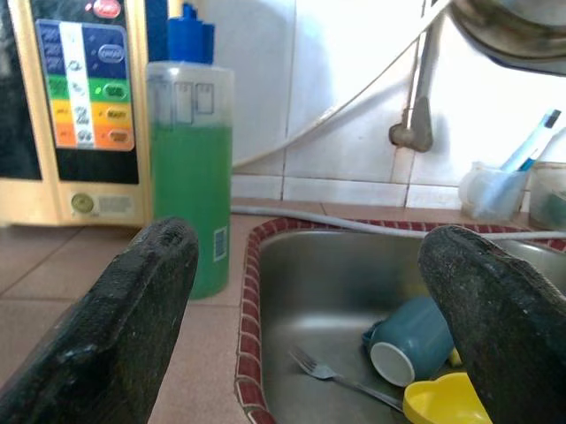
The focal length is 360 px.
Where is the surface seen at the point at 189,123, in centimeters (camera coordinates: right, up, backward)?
(-6.1, 5.5, -22.7)

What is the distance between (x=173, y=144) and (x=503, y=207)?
0.442 meters

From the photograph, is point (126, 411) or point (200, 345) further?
point (200, 345)

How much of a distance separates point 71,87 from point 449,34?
43.5cm

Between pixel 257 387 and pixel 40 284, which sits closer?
pixel 257 387

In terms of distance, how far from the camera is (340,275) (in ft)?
1.519

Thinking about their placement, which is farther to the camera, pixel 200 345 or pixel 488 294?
pixel 200 345

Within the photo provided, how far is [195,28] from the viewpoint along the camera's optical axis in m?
0.222

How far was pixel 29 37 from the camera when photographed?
27.0 centimetres

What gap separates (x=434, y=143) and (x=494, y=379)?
48.1cm

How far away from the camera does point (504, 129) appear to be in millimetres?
502

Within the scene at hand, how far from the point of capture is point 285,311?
1.467 ft

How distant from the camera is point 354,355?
44.0 cm

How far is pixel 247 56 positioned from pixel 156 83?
0.252 m

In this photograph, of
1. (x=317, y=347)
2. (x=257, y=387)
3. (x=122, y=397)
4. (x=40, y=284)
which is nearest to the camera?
(x=122, y=397)

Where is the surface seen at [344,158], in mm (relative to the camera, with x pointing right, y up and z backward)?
(82, 72, -501)

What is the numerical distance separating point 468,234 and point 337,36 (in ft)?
1.391

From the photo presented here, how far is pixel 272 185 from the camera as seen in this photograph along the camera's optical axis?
50.6 cm

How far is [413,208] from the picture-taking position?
0.528m

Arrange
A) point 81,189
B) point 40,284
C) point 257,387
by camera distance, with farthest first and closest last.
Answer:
point 81,189
point 40,284
point 257,387

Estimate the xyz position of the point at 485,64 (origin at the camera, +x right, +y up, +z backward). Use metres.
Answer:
(0.263, 0.192, -0.469)

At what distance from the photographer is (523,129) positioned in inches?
19.86

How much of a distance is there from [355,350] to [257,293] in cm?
21.2
